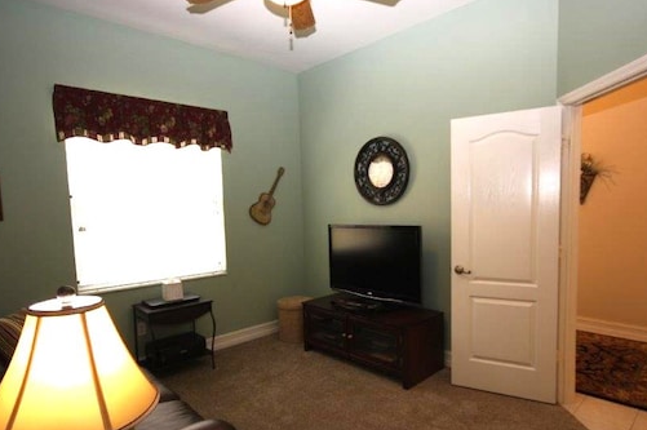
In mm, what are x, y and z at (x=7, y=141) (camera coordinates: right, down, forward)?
(-2248, -518, 2779)

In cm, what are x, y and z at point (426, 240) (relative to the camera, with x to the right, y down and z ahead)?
(92, 23, 332)

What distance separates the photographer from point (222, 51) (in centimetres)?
382

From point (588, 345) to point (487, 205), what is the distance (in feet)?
6.79

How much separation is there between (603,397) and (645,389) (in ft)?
1.26

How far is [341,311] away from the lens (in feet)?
10.8

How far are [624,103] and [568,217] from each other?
6.86 feet

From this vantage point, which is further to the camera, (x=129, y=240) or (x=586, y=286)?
(x=586, y=286)

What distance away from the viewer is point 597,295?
12.7 feet

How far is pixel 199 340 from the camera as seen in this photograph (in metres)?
3.35

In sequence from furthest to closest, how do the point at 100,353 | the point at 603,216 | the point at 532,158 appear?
the point at 603,216 → the point at 532,158 → the point at 100,353

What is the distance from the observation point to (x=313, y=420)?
2.47m

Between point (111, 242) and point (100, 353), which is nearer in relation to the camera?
point (100, 353)

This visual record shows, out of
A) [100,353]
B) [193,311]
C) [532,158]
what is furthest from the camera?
[193,311]

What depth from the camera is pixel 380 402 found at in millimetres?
2640

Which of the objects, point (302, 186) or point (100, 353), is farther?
point (302, 186)

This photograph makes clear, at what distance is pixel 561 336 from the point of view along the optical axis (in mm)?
2491

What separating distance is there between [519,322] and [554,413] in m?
0.61

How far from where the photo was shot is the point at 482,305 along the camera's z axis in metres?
2.73

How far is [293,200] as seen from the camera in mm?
4420

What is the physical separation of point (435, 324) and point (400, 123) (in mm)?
1810

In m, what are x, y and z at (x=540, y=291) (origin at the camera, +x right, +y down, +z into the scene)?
(1.48, 0.52, 2.49)

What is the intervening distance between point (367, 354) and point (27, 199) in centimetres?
287
